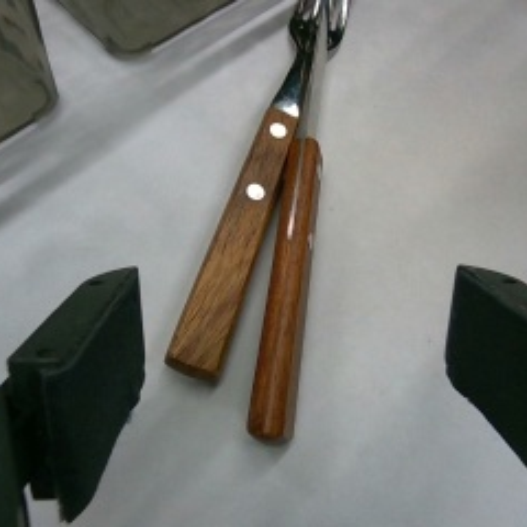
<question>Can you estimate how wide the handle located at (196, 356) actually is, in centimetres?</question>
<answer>1.5cm.</answer>
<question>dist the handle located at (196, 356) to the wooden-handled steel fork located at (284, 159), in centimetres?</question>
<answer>7.4cm.</answer>
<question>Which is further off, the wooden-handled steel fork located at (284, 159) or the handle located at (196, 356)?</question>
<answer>The wooden-handled steel fork.</answer>
